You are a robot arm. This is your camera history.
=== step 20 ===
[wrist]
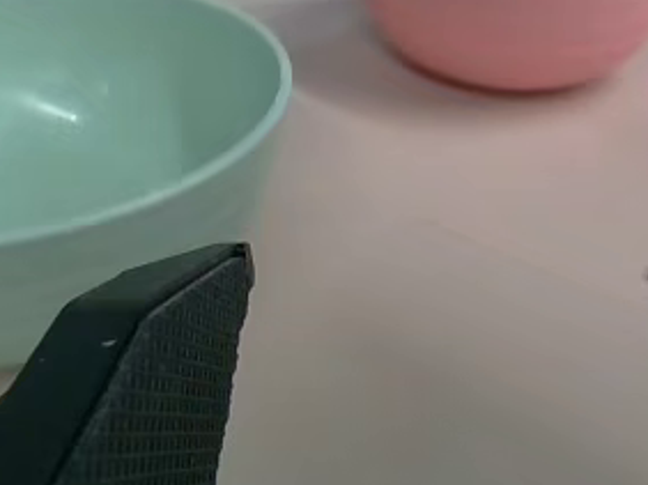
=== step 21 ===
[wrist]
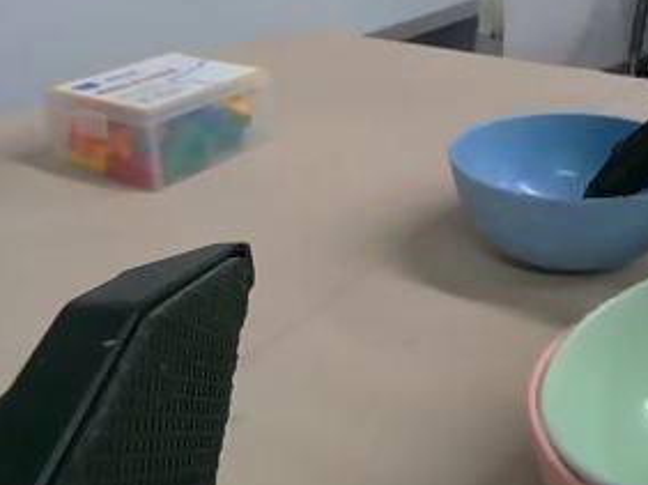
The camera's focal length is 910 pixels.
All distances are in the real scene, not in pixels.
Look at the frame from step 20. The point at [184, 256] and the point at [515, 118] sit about 24 cm from each other.
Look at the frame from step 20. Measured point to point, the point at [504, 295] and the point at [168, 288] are 17 cm apart.
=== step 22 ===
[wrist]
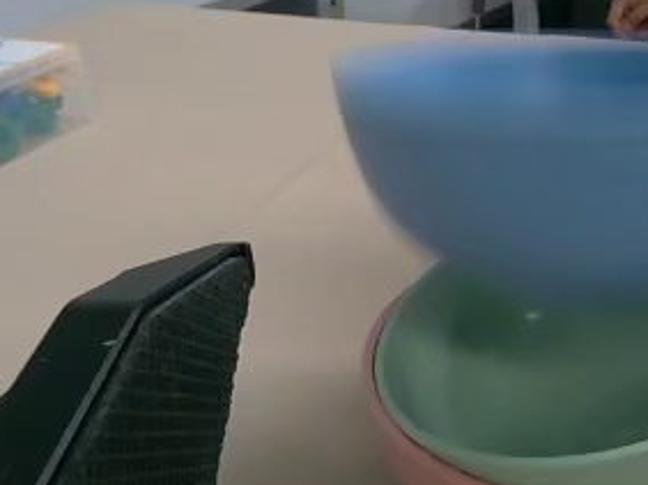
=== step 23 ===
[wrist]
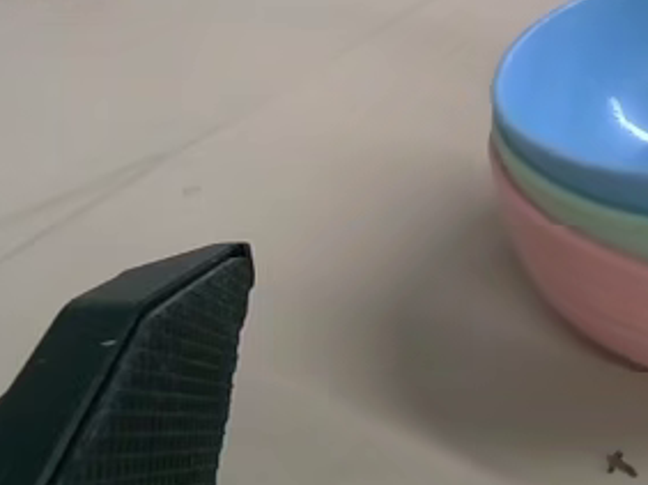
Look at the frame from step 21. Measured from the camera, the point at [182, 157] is 63 cm away.
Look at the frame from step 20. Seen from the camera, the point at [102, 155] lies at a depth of 29 cm.
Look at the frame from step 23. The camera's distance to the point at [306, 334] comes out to 29 cm.
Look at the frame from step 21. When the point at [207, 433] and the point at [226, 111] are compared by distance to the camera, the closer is the point at [207, 433].
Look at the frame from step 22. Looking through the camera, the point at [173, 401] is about 8 cm away.
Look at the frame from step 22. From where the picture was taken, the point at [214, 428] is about 9 cm away.
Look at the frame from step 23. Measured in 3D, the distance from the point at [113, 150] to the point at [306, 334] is 16 cm.
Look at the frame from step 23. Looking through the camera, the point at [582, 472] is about 23 cm away.
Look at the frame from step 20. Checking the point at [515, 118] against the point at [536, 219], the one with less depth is the point at [536, 219].
